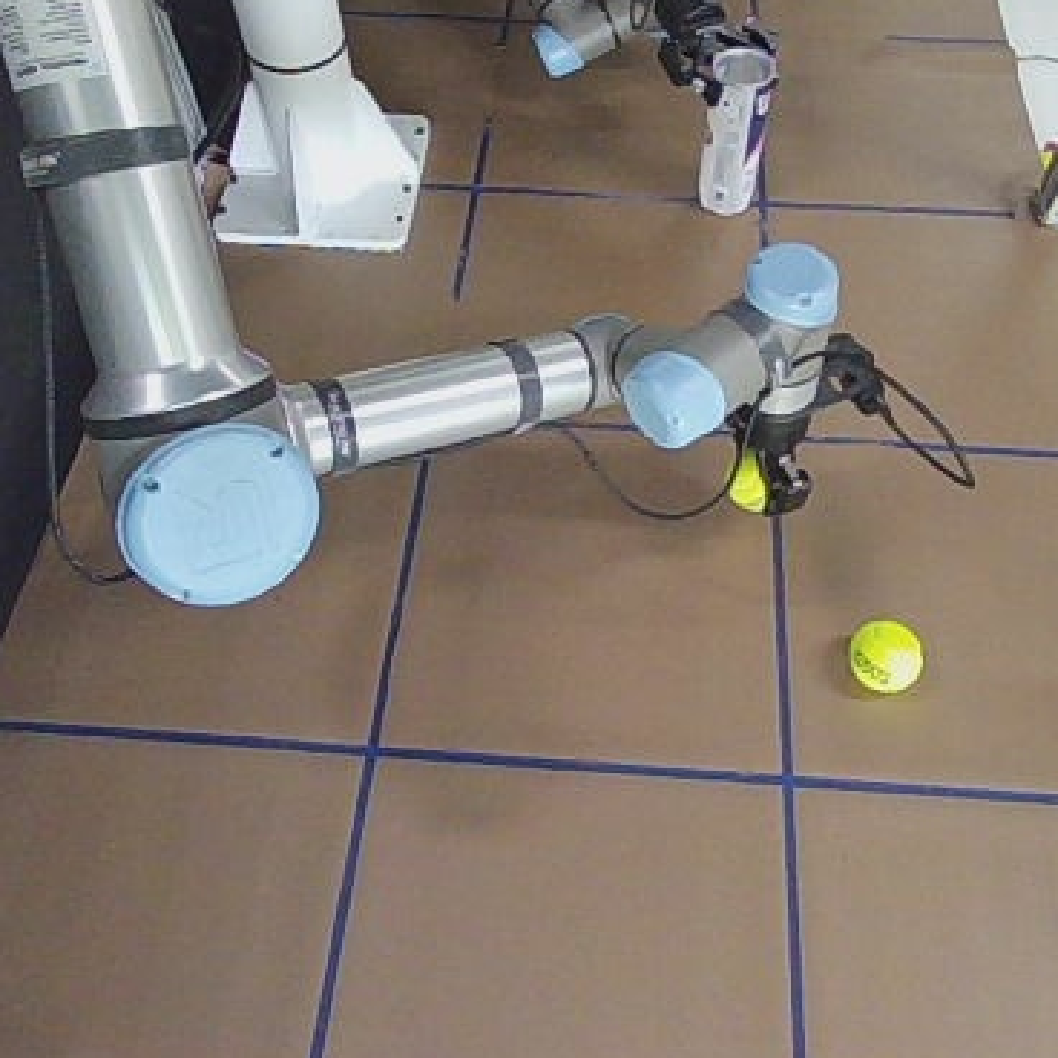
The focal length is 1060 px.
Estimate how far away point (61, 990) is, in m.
0.91
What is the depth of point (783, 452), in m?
1.01
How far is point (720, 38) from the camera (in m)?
1.34
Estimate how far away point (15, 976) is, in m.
0.91
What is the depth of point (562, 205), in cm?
146.8
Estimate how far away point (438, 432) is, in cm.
86.1
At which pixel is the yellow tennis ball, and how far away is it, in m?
(886, 654), 1.018 m
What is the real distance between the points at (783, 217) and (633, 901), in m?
0.91
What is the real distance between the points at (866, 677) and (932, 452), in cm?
31.4
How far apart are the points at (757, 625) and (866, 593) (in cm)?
12.6
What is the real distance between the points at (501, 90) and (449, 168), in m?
0.20
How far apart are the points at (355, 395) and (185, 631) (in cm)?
42.0
